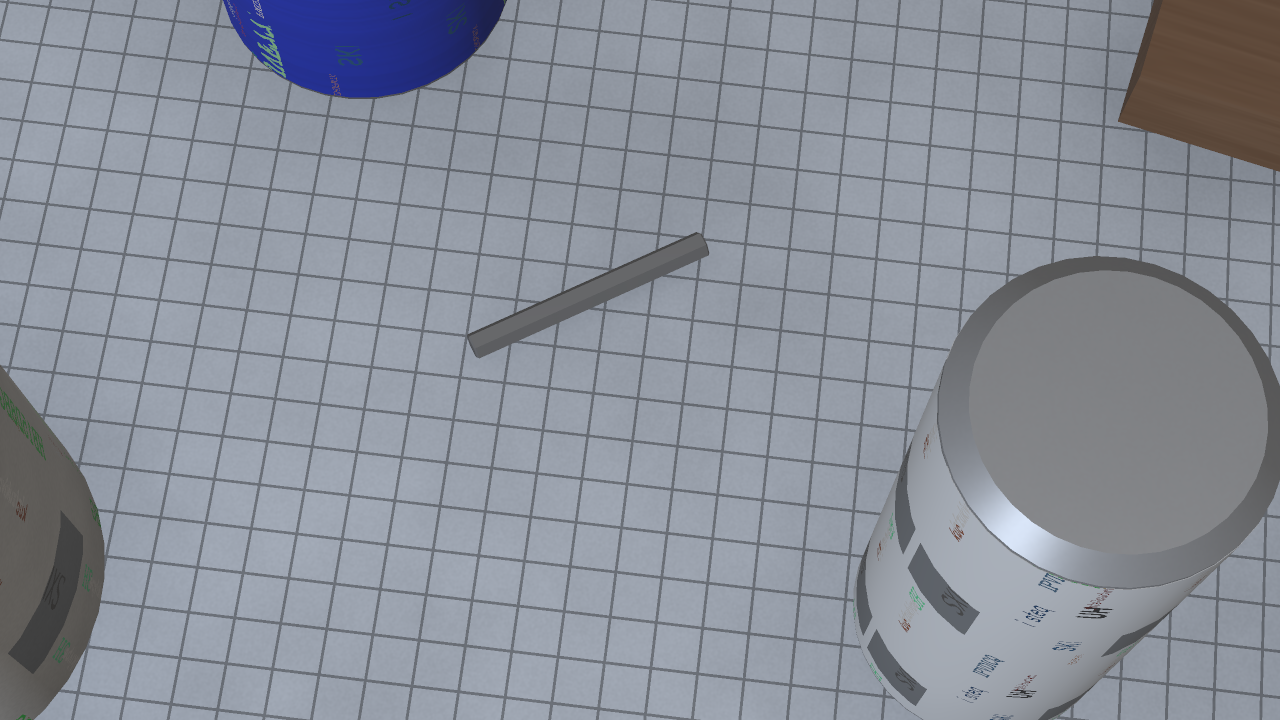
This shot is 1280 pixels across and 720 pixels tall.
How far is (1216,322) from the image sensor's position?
0.34 meters

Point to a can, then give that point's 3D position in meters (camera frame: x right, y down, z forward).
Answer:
[1065, 488], at (0.063, 0.019, 0.328)

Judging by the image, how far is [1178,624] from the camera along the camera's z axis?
45.8 cm

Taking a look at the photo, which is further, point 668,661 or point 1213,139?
point 1213,139

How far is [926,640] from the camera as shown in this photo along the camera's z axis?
1.307 feet

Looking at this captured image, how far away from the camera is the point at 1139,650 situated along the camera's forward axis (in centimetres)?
45.6

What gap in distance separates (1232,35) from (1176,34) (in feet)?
0.04

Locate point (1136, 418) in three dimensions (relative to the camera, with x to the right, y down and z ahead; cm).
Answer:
(7.4, 0.9, 33.1)

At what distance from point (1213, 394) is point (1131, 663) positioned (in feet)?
0.45

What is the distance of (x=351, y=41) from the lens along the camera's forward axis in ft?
1.53

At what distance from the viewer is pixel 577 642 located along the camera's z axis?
17.91 inches

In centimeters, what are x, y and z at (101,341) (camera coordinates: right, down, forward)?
(-11.6, -0.4, 47.6)

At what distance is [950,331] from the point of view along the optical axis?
0.48 meters

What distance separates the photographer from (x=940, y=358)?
477mm

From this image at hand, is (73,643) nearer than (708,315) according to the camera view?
Yes

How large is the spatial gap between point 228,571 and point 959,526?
0.18 metres

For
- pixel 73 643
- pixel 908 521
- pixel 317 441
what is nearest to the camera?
pixel 908 521

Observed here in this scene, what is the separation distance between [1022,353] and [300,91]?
0.22 meters
